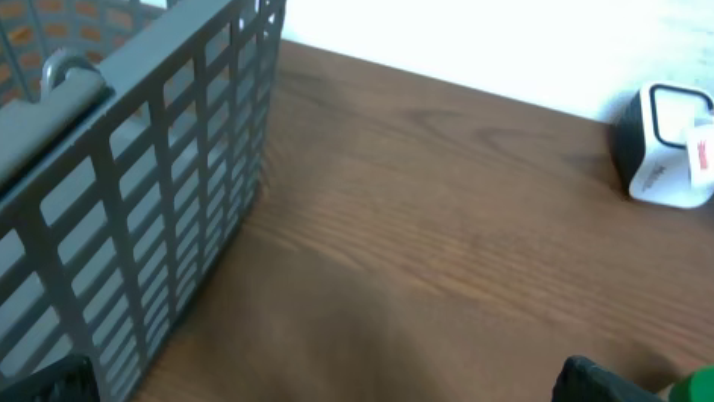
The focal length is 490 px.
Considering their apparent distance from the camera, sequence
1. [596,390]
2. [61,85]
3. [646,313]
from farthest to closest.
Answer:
1. [646,313]
2. [61,85]
3. [596,390]

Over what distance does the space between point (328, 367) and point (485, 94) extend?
435 mm

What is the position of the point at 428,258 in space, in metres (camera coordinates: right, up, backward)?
(0.065, -0.053, -0.461)

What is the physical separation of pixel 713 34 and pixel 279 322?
559 mm

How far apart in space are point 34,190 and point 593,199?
551mm

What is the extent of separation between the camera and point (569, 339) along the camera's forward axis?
0.428 m

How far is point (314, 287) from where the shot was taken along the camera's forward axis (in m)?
0.420

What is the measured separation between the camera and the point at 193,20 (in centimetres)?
18.0

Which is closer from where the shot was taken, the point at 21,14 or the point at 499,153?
the point at 21,14

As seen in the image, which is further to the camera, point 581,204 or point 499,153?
point 499,153

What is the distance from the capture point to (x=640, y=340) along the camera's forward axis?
439 mm

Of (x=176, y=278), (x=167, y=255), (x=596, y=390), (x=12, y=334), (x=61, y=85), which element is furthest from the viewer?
(x=176, y=278)

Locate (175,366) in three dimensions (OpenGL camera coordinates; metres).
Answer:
(-0.135, -0.123, -0.354)

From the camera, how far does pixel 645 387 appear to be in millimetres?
409

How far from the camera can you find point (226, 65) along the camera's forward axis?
0.831ft

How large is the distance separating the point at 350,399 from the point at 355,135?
0.986 feet

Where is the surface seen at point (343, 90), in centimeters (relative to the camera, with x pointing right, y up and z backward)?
(-1.8, 13.9, -62.2)

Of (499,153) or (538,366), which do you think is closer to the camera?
(538,366)

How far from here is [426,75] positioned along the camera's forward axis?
67.5 centimetres

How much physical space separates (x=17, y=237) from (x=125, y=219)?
0.056 m

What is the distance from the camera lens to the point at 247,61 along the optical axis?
0.276 meters

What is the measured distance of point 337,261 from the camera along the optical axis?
44.1cm

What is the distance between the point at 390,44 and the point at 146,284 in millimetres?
500
